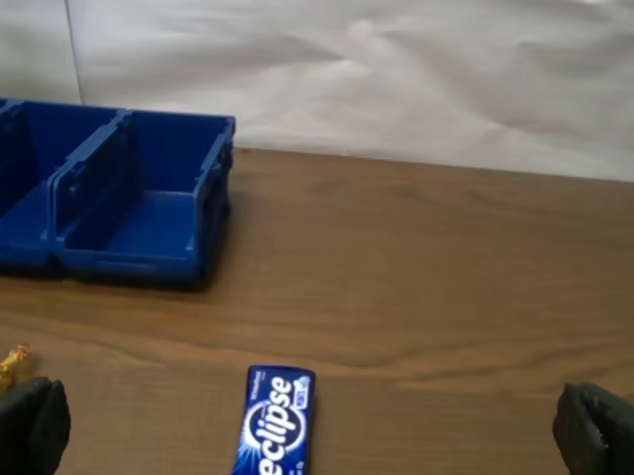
[request] Are the jaws located right of the blue box at pixel (272, 464) in this frame? Reply YES or NO.
[reply] YES
[request] Which vertical direction in image space increases the gripper's clearance from the blue box at pixel (272, 464)?
[reply] up
